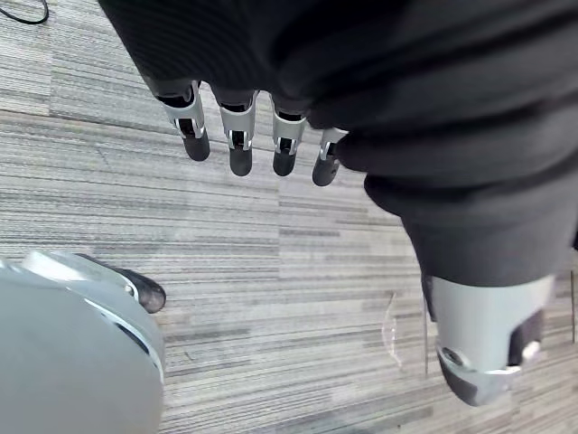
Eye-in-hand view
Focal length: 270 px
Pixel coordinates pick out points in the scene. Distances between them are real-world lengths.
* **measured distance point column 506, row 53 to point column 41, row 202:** 64.9 cm
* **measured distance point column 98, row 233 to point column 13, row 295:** 41.7 cm
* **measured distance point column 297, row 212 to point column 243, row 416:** 47.3 cm
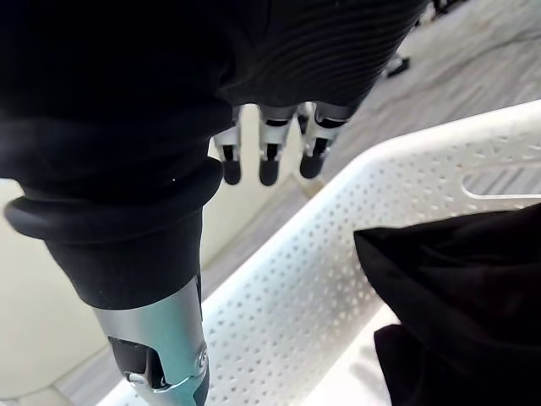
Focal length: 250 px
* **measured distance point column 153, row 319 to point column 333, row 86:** 7.7 cm
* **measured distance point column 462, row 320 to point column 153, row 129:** 13.1 cm
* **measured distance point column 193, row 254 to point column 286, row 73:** 4.9 cm
